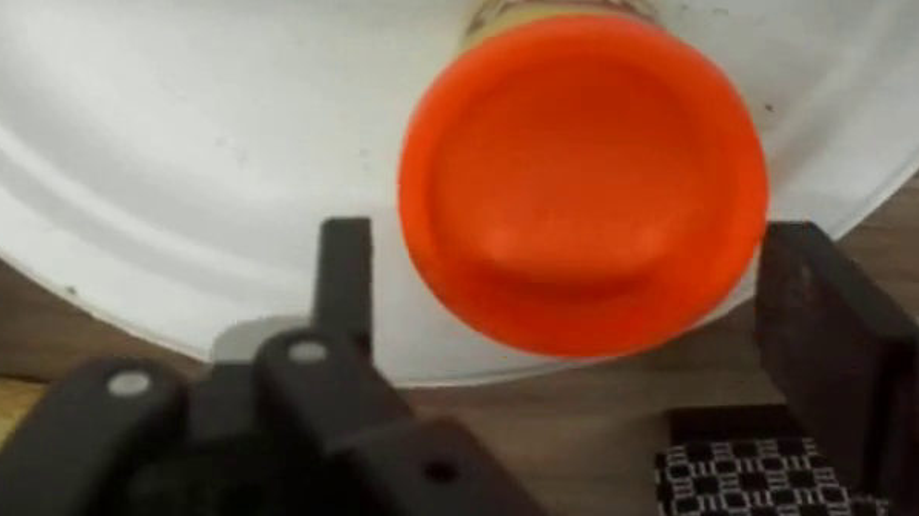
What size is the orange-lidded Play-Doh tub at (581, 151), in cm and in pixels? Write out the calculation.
True span ≈ 4.9 cm
Edges: (432, 84), (746, 266)
Span in the image = √((746 - 432)² + (266 - 84)²) = 363 px
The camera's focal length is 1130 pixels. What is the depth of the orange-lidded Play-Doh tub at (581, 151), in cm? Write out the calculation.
Depth = focal length · true span / span in the image = 1130 · 4.9 / 363 = 15.3 cm
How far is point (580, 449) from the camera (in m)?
0.248
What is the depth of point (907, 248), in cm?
21.6
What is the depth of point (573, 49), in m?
0.147
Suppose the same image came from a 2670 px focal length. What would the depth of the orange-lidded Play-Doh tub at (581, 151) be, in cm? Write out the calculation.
Depth = focal length · true span / span in the image = 2670 · 4.9 / 363 = 36.0 cm
